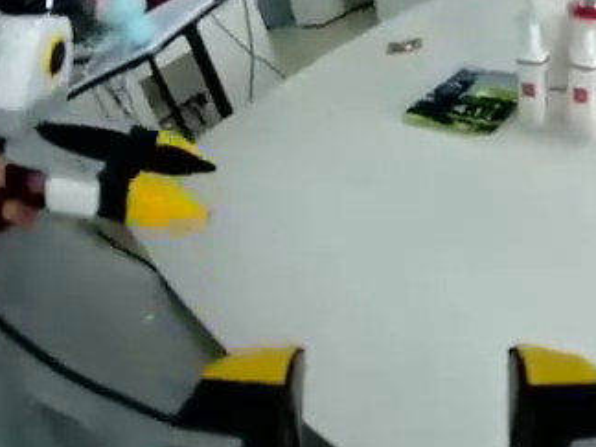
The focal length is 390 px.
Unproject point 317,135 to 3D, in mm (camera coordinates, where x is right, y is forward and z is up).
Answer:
(22, 463, 107)

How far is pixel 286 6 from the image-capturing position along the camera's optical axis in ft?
12.726

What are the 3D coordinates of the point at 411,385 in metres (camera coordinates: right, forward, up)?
(0.063, 0.215, -0.101)

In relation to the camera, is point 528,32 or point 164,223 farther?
point 528,32

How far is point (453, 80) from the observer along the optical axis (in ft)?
1.460

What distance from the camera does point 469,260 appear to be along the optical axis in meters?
0.259

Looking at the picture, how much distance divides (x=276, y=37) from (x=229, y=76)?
211.7cm

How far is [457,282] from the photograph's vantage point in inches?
9.89

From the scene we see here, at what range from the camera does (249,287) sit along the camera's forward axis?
0.324 m

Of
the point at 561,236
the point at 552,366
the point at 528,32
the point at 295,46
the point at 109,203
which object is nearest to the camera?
the point at 552,366

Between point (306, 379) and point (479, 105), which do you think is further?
point (479, 105)

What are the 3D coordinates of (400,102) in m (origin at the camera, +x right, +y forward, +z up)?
(0.126, 0.456, 0.153)

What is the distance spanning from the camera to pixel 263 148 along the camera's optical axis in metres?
0.488

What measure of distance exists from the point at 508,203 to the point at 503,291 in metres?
0.087

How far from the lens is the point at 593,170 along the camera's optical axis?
26.2 centimetres

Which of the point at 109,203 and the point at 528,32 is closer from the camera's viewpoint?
the point at 109,203

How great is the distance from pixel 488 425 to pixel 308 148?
0.352 m

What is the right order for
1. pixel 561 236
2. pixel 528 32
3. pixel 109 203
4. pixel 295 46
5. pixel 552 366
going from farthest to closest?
pixel 295 46 → pixel 528 32 → pixel 561 236 → pixel 109 203 → pixel 552 366

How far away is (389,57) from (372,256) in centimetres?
41.0

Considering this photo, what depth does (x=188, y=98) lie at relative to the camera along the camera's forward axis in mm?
2448

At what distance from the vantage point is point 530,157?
0.999 ft

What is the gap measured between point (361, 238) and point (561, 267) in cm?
16.1

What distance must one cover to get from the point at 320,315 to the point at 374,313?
40mm
